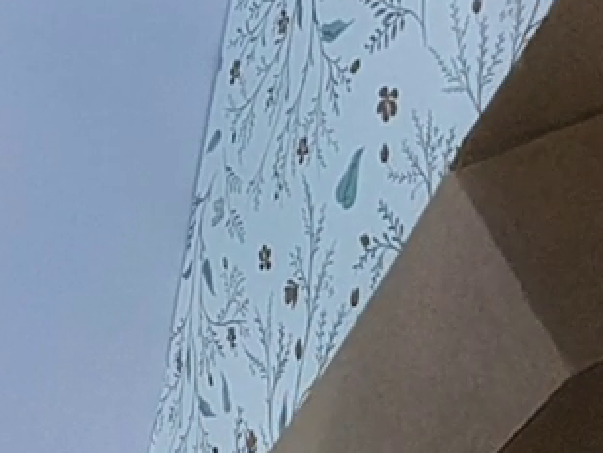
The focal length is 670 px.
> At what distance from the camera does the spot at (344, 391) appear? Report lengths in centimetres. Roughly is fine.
15
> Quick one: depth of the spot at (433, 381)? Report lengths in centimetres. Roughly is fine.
12
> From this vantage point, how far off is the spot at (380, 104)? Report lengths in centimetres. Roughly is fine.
31
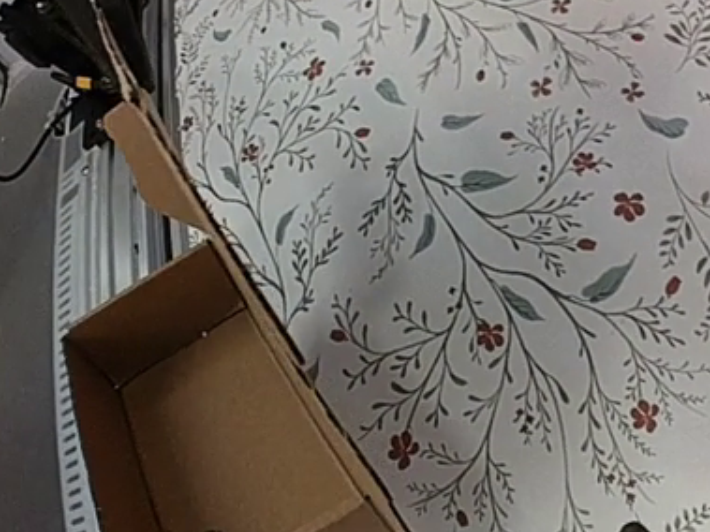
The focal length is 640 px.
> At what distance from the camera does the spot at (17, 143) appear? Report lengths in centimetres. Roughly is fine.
70
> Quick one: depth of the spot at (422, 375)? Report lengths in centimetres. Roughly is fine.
33
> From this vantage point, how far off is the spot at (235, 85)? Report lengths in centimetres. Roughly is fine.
50
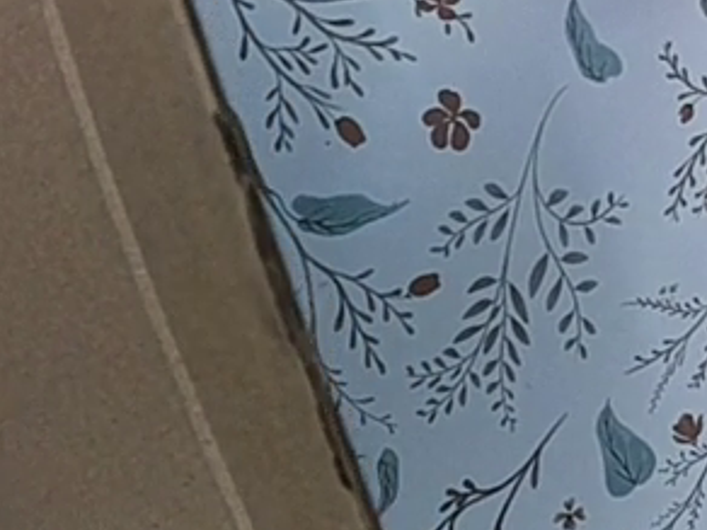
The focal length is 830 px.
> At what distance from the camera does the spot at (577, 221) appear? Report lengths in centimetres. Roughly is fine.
24
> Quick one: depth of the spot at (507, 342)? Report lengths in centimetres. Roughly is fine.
25
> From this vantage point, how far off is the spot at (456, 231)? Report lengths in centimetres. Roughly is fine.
24
